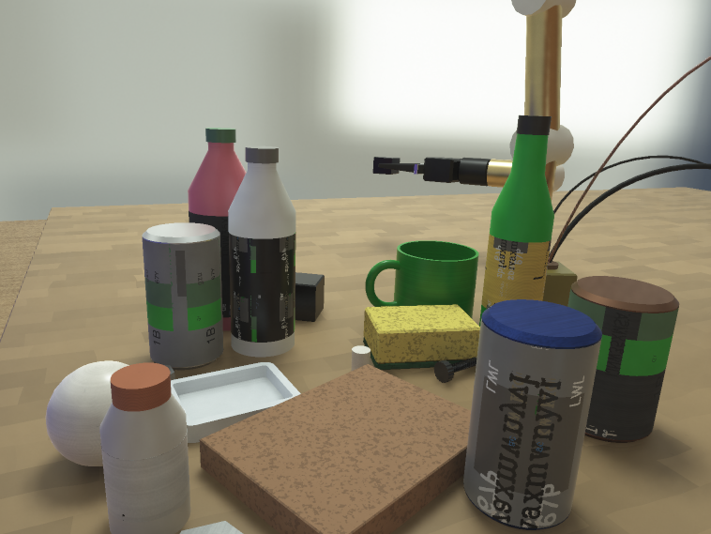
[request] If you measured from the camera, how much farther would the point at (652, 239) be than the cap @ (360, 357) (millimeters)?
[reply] Measured from the camera, the point at (652, 239) sits behind the cap @ (360, 357) by 611 mm.
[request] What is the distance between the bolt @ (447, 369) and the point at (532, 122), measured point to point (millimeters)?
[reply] The real-world distance between the bolt @ (447, 369) and the point at (532, 122) is approximately 239 mm.
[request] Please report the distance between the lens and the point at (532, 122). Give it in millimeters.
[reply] The point at (532, 122) has a depth from the camera of 511 mm.
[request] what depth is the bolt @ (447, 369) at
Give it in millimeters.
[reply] Measured from the camera, the bolt @ (447, 369) is 484 mm away.
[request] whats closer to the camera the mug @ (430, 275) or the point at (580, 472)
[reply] Measured from the camera, the closer of the mug @ (430, 275) and the point at (580, 472) is the point at (580, 472).
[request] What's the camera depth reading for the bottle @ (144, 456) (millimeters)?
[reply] The depth of the bottle @ (144, 456) is 287 mm.
